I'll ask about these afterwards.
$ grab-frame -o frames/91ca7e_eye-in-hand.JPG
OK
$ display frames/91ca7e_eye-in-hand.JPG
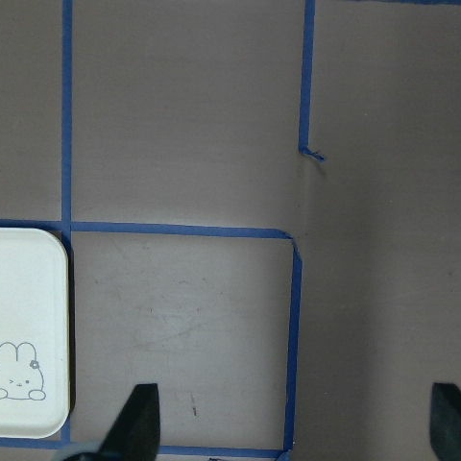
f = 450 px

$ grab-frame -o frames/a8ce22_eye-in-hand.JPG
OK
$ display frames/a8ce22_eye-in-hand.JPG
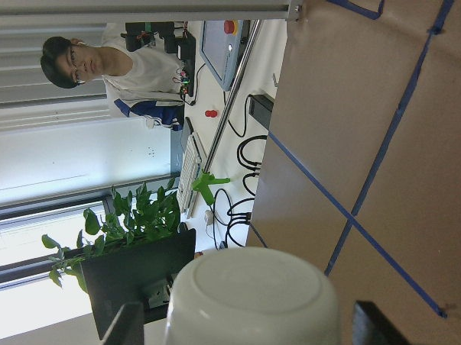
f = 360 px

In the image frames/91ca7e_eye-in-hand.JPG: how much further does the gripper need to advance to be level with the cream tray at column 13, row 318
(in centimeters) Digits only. 29.9
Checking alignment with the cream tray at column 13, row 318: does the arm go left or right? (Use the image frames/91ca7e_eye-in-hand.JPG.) left
